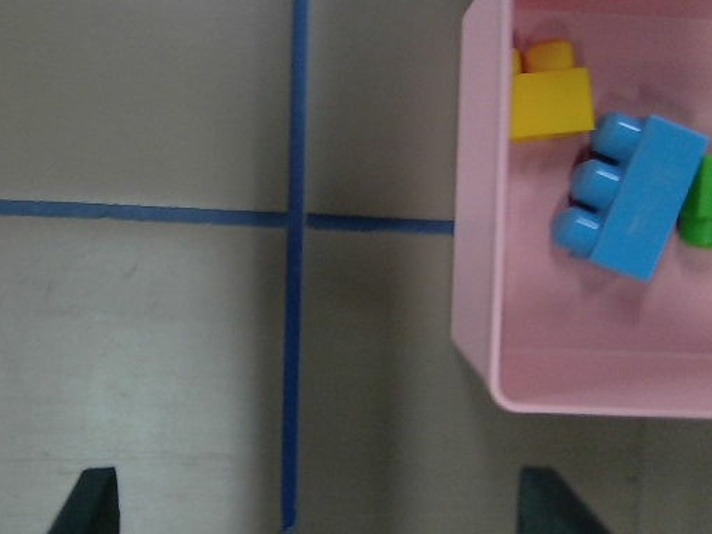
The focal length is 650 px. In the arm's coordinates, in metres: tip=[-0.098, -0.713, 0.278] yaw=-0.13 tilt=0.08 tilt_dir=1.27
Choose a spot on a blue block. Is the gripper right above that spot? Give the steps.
Blue block: pixel (627, 191)
Spot straight below the gripper: (288, 315)
Offset right in the picture ~ 0.209 m
Offset up in the picture ~ 0.078 m
Picture right, in the arm's axes = (cos(yaw), sin(yaw)) = (cos(-0.13), sin(-0.13)) = (0.992, -0.130)
Picture up, in the arm's axes = (-sin(yaw), cos(yaw)) = (0.130, 0.992)
Move = offset right * picture right + offset up * picture up = 0.209 * (0.992, -0.130) + 0.078 * (0.130, 0.992) = (0.217, 0.050) m
New position = tip + move = (-0.098, -0.713) + (0.217, 0.050) = (0.119, -0.663) m
Length of the move = sqrt(0.217**2 + 0.050**2) = 0.223 m
Lined up (within 0.02 m)? 0.223 >= 0.02, so no
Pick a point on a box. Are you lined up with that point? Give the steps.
Box: pixel (561, 335)
Spot straight below the gripper: (288, 315)
Offset right in the picture ~ 0.185 m
Offset up in the picture ~ -0.018 m
Picture right, in the arm's axes = (cos(yaw), sin(yaw)) = (cos(-0.13), sin(-0.13)) = (0.992, -0.130)
Picture up, in the arm's axes = (-sin(yaw), cos(yaw)) = (0.130, 0.992)
Move = offset right * picture right + offset up * picture up = 0.185 * (0.992, -0.130) + (-0.018) * (0.130, 0.992) = (0.181, -0.042) m
New position = tip + move = (-0.098, -0.713) + (0.181, -0.042) = (0.083, -0.755) m
Length of the move = sqrt(0.181**2 + (-0.042)**2) = 0.186 m
Lined up (within 0.02 m)? 0.186 >= 0.02, so no
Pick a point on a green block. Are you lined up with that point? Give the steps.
Green block: pixel (694, 215)
Spot straight below the gripper: (288, 315)
Offset right in the picture ~ 0.252 m
Offset up in the picture ~ 0.061 m
Picture right, in the arm's axes = (cos(yaw), sin(yaw)) = (cos(-0.13), sin(-0.13)) = (0.992, -0.130)
Picture up, in the arm's axes = (-sin(yaw), cos(yaw)) = (0.130, 0.992)
Move = offset right * picture right + offset up * picture up = 0.252 * (0.992, -0.130) + 0.061 * (0.130, 0.992) = (0.258, 0.028) m
New position = tip + move = (-0.098, -0.713) + (0.258, 0.028) = (0.160, -0.685) m
Length of the move = sqrt(0.258**2 + 0.028**2) = 0.260 m
Lined up (within 0.02 m)? 0.260 >= 0.02, so no
